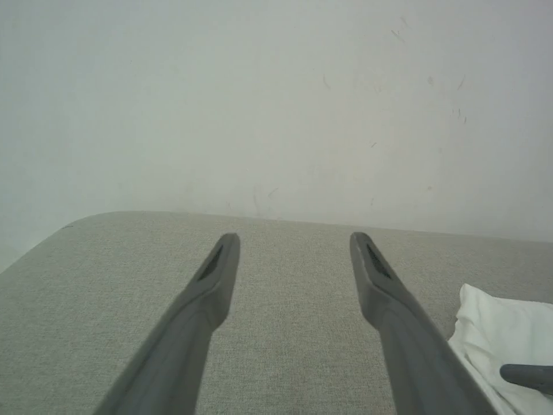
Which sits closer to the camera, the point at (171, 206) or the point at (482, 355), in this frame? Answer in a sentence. It looks like the point at (482, 355) is nearer.
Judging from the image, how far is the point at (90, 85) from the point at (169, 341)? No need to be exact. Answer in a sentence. My estimate is 0.63 meters.
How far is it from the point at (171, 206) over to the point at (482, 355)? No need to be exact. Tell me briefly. Looks like 0.60 meters.
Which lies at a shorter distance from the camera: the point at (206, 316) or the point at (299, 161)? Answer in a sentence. I'd say the point at (206, 316).
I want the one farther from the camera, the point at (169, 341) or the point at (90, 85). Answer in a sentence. It's the point at (90, 85).
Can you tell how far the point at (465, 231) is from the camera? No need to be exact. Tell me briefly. Approximately 0.65 meters.
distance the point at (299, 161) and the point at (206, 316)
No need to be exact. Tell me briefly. Close to 0.54 meters.
